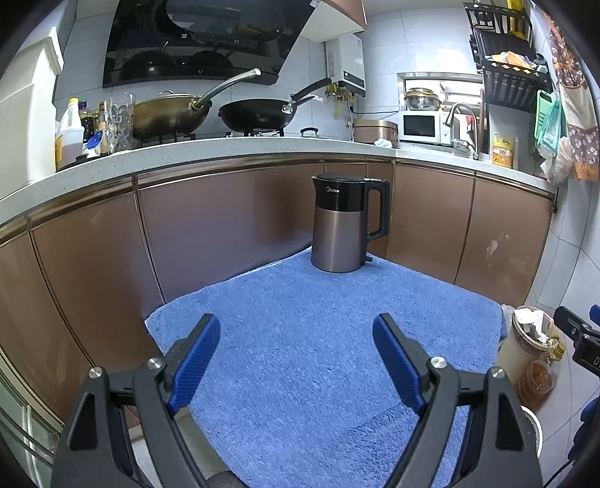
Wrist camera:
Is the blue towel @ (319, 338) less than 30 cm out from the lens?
no
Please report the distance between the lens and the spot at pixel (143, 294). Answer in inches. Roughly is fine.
17 in
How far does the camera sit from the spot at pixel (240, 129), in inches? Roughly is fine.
32 in
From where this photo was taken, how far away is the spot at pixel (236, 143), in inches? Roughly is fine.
19 in
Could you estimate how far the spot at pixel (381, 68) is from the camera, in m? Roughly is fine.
1.33 m
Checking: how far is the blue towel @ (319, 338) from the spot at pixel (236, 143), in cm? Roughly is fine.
46 cm
